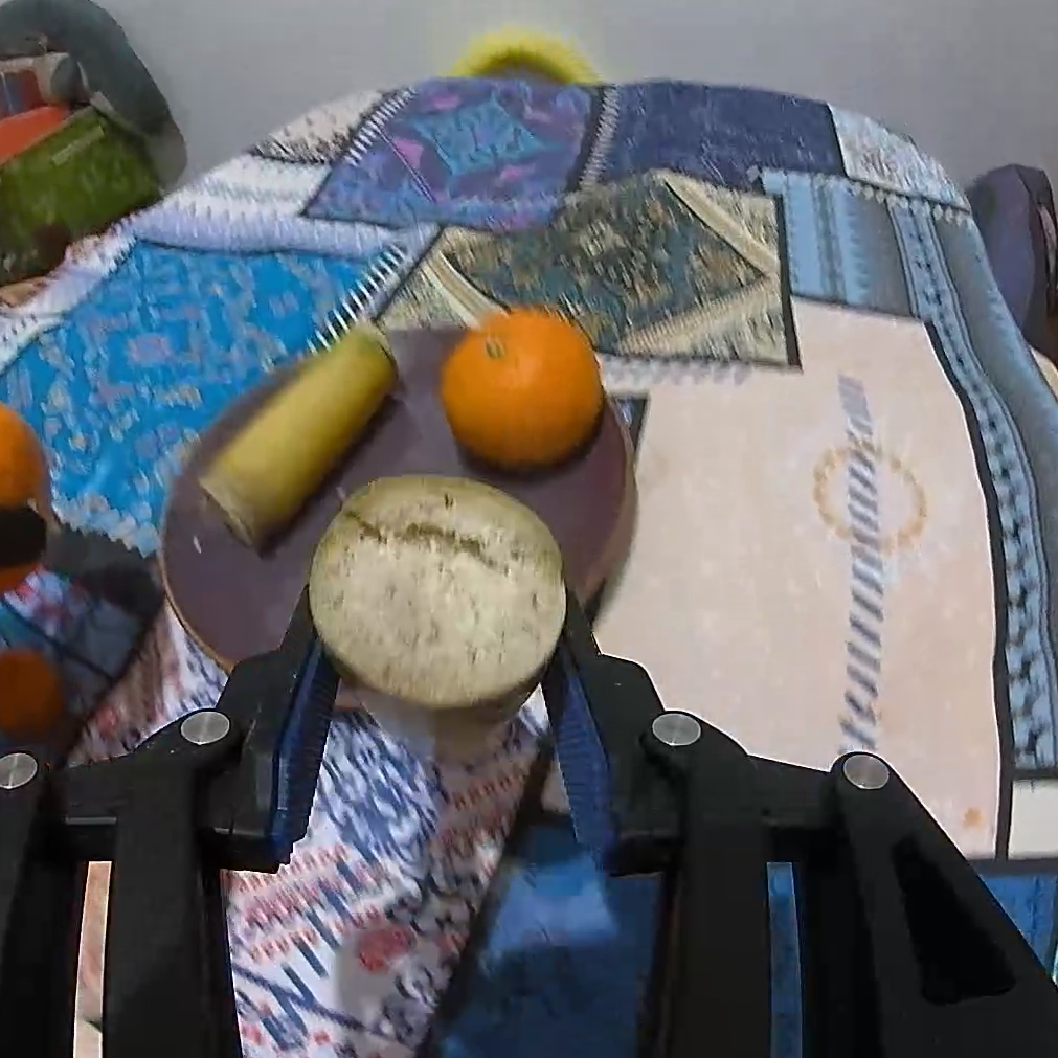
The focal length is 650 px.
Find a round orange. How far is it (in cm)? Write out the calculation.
Pixel: (518, 383)
Edge pixels: (445, 409), (598, 370)
Apparent span = sqrt((598 - 445)^2 + (409 - 370)^2) = 158 px
Real span: about 6.1 cm
Depth = focal length * real span / apparent span = 650 * 6.1 / 158 = 25.1 cm
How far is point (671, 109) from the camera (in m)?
0.478
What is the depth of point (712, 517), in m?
0.236
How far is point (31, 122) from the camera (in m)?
1.155
